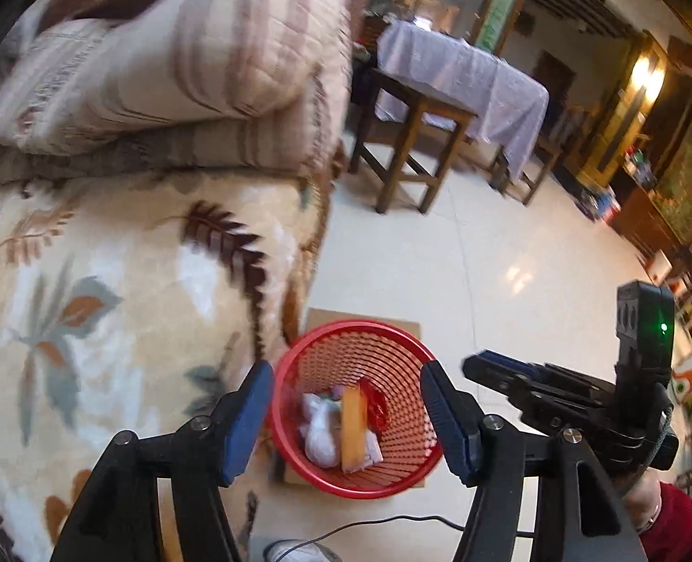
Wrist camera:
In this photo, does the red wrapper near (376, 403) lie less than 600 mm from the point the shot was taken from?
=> yep
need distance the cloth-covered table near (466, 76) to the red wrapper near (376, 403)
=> around 1554 mm
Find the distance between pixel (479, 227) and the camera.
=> around 1198 mm
